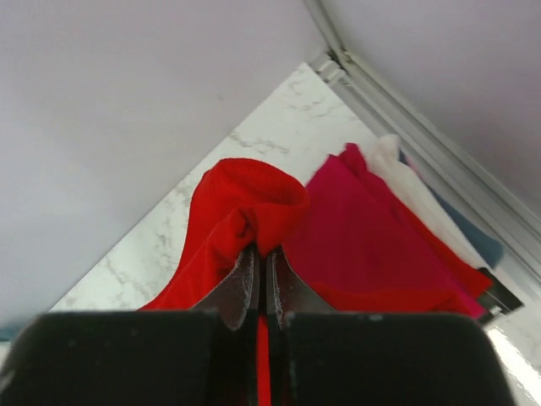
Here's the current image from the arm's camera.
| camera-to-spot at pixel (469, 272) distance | 308 mm |
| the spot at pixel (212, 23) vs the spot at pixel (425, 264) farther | the spot at pixel (212, 23) |
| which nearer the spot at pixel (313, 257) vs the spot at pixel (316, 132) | the spot at pixel (313, 257) |
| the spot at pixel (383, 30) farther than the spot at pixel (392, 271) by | 81 mm |
